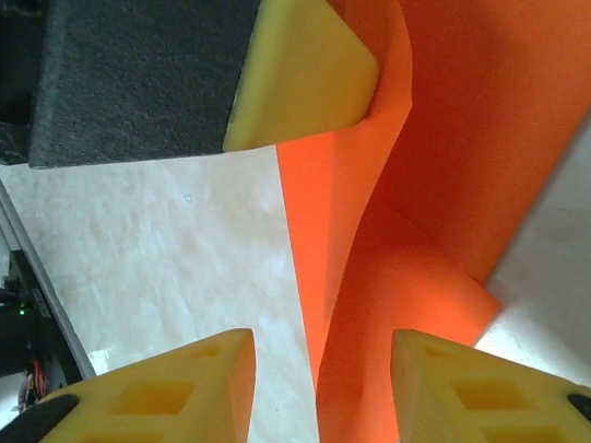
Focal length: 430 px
Is the arm lined up on the paper @ x=496, y=65, give or take 4 cm? Return a boolean. -> false
